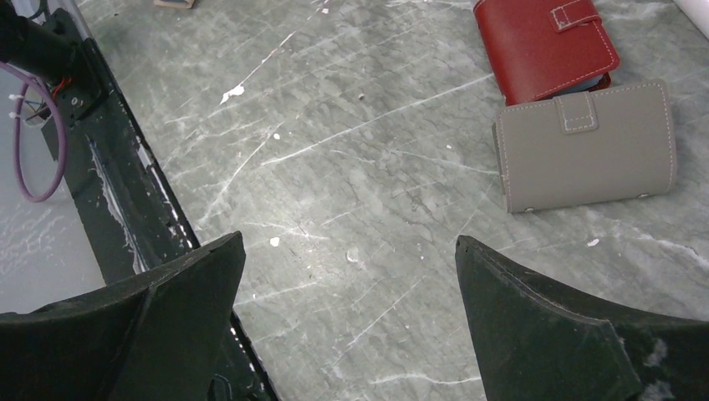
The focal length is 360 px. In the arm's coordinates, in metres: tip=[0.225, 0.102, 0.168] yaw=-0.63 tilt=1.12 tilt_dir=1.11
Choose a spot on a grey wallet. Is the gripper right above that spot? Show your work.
Grey wallet: pixel (584, 144)
Where the gripper would land: (420, 262)
Error right in the picture ≈ 0.121 m
Error up in the picture ≈ 0.075 m
Picture right, in the arm's axes = (cos(yaw), sin(yaw)) = (cos(-0.63), sin(-0.63)) = (0.808, -0.589)
Picture up, in the arm's axes = (-sin(yaw), cos(yaw)) = (0.589, 0.808)
Move = error right × picture right + error up × picture up = 0.121 × (0.808, -0.589) + 0.075 × (0.589, 0.808) = (0.142, -0.011) m
Goal = tip + move = (0.225, 0.102) + (0.142, -0.011) = (0.367, 0.091) m
Distance to move = √(0.142² + (-0.011)²) = 0.142 m
Lined up (within 0.02 m)? 0.142 ≥ 0.02, so no
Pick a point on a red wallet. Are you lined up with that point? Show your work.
Red wallet: pixel (553, 54)
Where the gripper would land: (420, 262)
Error right in the picture ≈ 0.110 m
Error up in the picture ≈ 0.147 m
Picture right, in the arm's axes = (cos(yaw), sin(yaw)) = (cos(-0.63), sin(-0.63)) = (0.808, -0.589)
Picture up, in the arm's axes = (-sin(yaw), cos(yaw)) = (0.589, 0.808)
Move = error right × picture right + error up × picture up = 0.110 × (0.808, -0.589) + 0.147 × (0.589, 0.808) = (0.175, 0.054) m
Goal = tip + move = (0.225, 0.102) + (0.175, 0.054) = (0.400, 0.156) m
Distance to move = √(0.175² + 0.054²) = 0.183 m
Lined up (within 0.02 m)? 0.183 ≥ 0.02, so no
